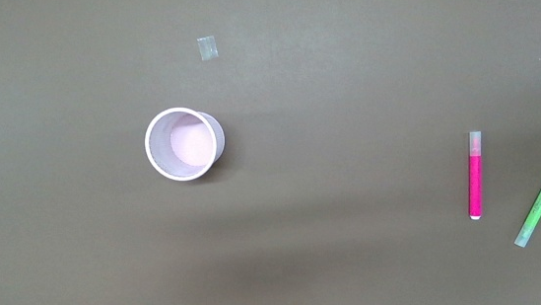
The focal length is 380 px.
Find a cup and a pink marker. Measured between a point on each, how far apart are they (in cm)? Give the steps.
Cup: at (183, 137), depth ≈ 56.0 cm
Pink marker: at (475, 135), depth ≈ 55.2 cm
Difference across the image ≈ 42.6 cm
Depth difference = 56.0 − 55.2 = 0.8 cm
Straight-line distance = √(difference across the image² + depth difference²) = √(42.6² + 0.8²) = 42.6 cm
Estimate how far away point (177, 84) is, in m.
0.55
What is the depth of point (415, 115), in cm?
55.1
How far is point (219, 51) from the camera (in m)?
0.54
